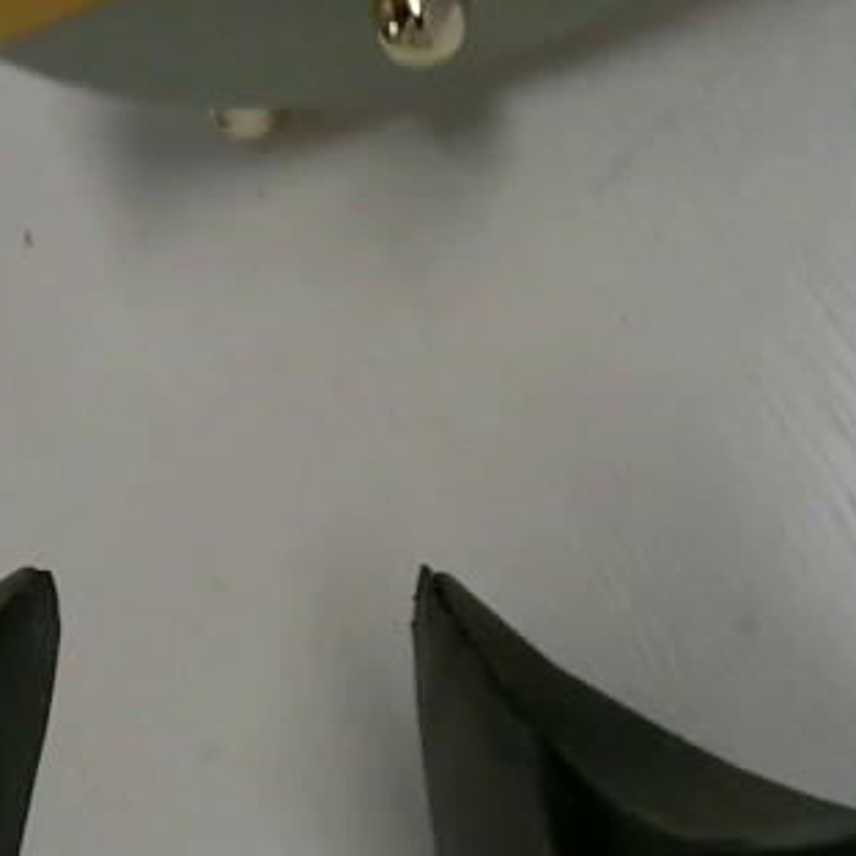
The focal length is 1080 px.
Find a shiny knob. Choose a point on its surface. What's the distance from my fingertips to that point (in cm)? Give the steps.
Where the fingertips would meet: at (235, 597), depth ≈ 14.9 cm
Shiny knob: at (423, 9), depth ≈ 24.4 cm
Forward = object depth - fingertip depth = 24.4 - 14.9 = 9.5 cm
Right of the fingertips ≈ 3.9 cm
Down from the fingertips ≈ -12.3 cm
Total distance = sqrt(forward^2 + right^2 + down^2) = sqrt(9.5^2 + 3.9^2 + (-12.3)^2) = 16.0 cm
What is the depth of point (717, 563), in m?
0.251
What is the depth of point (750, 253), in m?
0.259
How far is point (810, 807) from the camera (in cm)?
7.6
